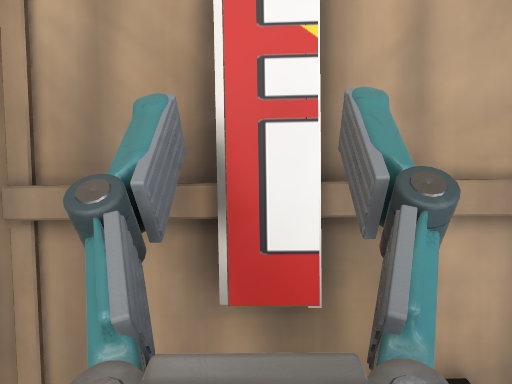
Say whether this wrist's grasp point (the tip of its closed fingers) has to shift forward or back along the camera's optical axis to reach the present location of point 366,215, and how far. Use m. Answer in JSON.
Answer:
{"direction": "back", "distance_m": 0.022}

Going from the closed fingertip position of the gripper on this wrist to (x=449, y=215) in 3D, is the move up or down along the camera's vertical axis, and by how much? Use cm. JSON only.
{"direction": "down", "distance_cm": 2.1}

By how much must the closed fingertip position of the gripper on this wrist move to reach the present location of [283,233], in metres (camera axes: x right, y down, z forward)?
(0.010, 0.033, 0.041)

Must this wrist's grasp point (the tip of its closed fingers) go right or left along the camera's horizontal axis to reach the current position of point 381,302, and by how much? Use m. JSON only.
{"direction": "right", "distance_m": 0.024}

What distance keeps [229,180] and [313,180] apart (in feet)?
0.115

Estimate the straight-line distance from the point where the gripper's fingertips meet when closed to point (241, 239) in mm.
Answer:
56

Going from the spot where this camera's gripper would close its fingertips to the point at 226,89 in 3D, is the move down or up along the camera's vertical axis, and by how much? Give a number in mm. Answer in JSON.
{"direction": "up", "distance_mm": 27}

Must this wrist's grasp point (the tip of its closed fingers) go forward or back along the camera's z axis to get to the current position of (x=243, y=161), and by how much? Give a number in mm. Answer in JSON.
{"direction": "forward", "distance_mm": 40}

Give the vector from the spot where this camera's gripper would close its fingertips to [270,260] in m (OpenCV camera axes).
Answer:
(0.005, 0.045, 0.042)

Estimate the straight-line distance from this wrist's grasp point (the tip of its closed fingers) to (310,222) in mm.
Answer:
54

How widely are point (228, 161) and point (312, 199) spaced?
39 mm

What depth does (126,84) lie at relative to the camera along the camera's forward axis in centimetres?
19.8

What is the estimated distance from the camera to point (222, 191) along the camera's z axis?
18.1cm

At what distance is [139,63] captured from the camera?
7.77 inches

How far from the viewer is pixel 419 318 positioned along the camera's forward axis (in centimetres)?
8.1

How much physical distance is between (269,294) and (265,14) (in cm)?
11.6

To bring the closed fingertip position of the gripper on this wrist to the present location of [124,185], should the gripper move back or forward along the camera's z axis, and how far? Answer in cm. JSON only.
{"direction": "back", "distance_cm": 2.9}

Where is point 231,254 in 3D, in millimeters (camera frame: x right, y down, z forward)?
(-10, 27, 178)

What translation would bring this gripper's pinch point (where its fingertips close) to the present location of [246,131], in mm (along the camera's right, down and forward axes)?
(-5, -9, 39)

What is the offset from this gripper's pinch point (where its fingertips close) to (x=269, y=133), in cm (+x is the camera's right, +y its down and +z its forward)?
(0.4, -0.8, 3.9)
